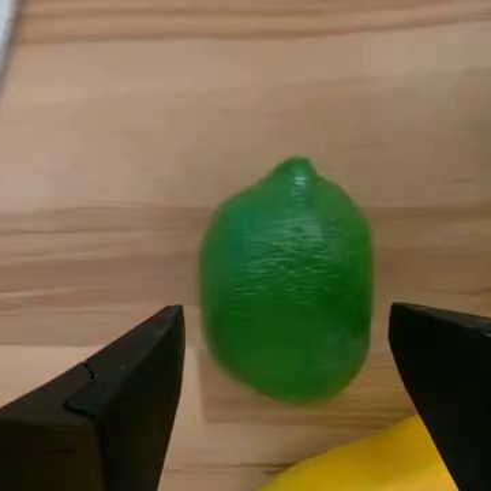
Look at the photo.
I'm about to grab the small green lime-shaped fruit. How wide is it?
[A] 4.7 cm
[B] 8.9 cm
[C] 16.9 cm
[A] 4.7 cm

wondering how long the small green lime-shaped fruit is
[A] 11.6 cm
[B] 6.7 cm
[B] 6.7 cm

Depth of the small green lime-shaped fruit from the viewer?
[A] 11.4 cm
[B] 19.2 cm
[A] 11.4 cm

